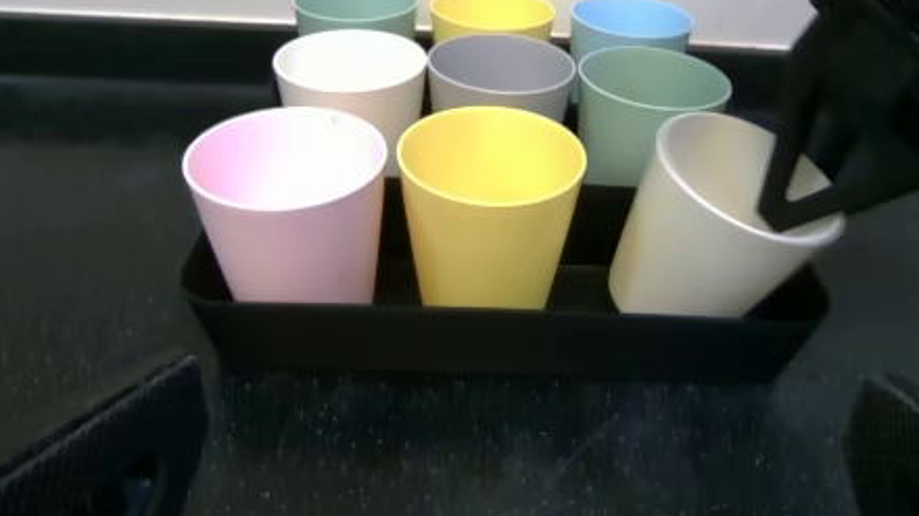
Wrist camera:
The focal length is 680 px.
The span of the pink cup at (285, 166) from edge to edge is 67 mm.
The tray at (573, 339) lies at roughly 279 mm from the camera.
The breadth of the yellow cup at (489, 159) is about 66 mm.
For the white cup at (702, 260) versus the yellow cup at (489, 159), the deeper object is the yellow cup.
